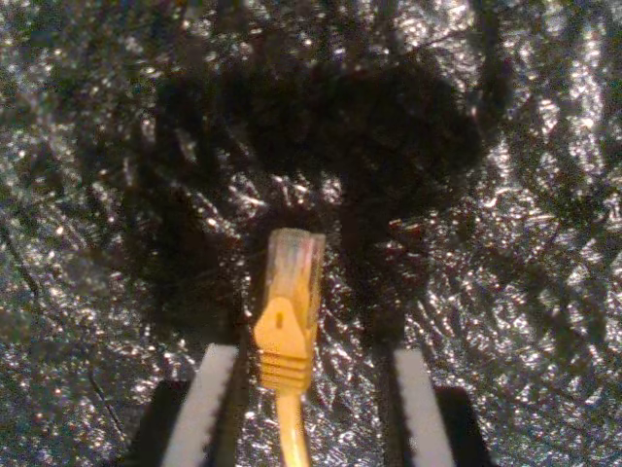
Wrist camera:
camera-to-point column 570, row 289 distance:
6 in.
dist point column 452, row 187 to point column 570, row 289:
2 in.
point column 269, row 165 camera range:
5 in.
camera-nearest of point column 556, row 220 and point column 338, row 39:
Point column 338, row 39.
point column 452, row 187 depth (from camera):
5 in.
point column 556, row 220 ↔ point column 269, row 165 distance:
3 in.
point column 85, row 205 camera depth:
5 in.
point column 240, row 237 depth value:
5 in.
